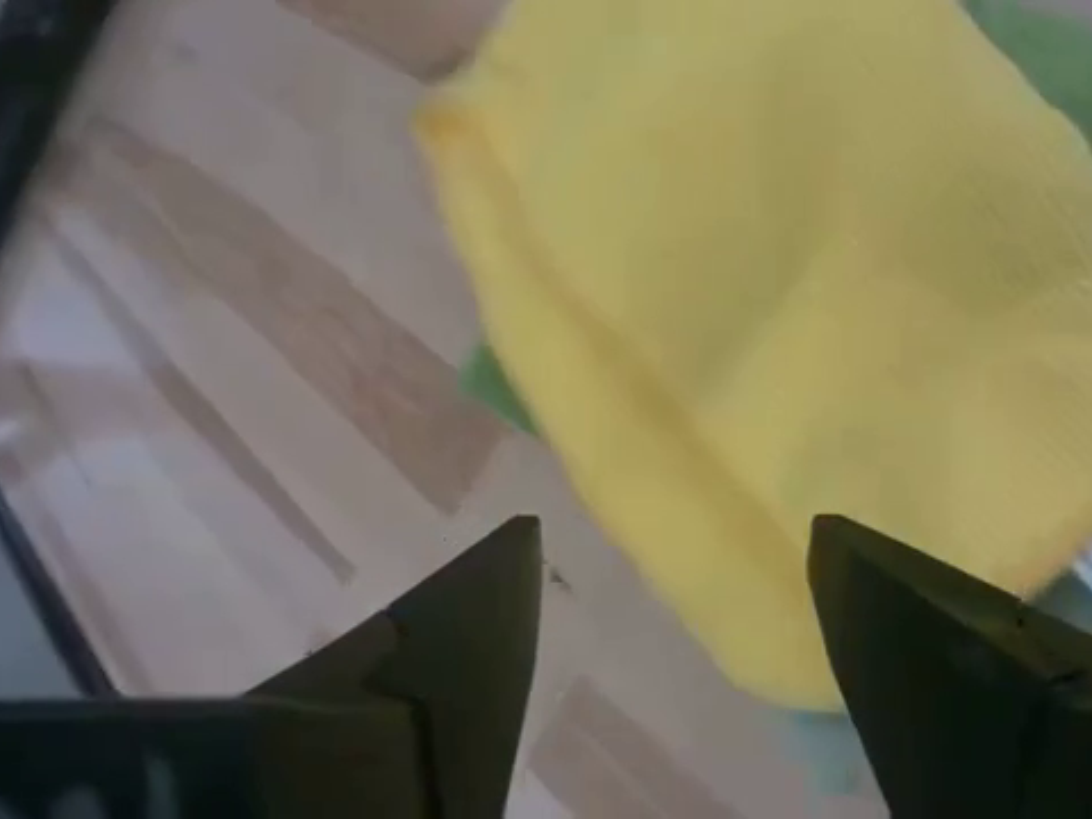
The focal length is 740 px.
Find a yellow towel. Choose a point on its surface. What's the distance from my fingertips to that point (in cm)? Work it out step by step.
Where the fingertips would meet: pixel (676, 538), depth ≈ 10.9 cm
Yellow towel: pixel (831, 342), depth ≈ 17.3 cm
Ahead = object depth - fingertip depth = 17.3 - 10.9 = 6.4 cm
Right of the fingertips ≈ 4.3 cm
Down from the fingertips ≈ -3.5 cm
Distance = √(ahead² + right² + down²) = √(6.4² + 4.3² + (-3.5)²) = 8.5 cm
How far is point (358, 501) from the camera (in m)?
0.30
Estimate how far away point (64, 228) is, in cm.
44.6
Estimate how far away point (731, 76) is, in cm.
18.4
